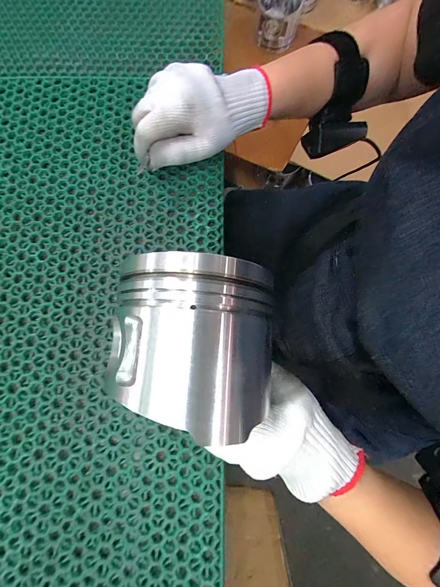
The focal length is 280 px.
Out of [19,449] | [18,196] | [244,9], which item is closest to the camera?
[19,449]

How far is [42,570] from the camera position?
0.708 ft

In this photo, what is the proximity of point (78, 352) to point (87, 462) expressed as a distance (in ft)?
0.306

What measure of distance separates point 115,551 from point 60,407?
0.121m

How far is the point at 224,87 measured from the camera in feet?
0.812

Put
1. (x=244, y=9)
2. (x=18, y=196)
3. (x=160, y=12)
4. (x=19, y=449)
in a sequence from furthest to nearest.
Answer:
1. (x=244, y=9)
2. (x=160, y=12)
3. (x=18, y=196)
4. (x=19, y=449)

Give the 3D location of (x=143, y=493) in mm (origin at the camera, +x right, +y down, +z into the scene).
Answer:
(-67, 167, 233)

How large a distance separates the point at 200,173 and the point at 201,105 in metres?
0.065

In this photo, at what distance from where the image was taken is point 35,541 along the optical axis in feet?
0.717

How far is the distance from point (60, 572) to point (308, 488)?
0.207 m

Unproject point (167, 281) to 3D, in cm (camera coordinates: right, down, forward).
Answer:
(-3.8, -0.9, 18.5)

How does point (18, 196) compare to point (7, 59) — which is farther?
point (7, 59)

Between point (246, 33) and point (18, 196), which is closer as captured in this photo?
point (18, 196)

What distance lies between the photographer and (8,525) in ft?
0.714

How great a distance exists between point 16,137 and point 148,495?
0.377 meters

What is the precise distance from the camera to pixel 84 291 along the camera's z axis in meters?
0.257

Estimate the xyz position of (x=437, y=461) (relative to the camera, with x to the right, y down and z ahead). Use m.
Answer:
(0.156, 0.122, 0.220)

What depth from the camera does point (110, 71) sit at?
303mm

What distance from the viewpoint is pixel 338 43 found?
27.3cm

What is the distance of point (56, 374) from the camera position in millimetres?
242

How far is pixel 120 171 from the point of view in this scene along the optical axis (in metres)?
0.280

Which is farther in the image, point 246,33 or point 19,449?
point 246,33

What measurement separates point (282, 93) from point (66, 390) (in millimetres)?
354
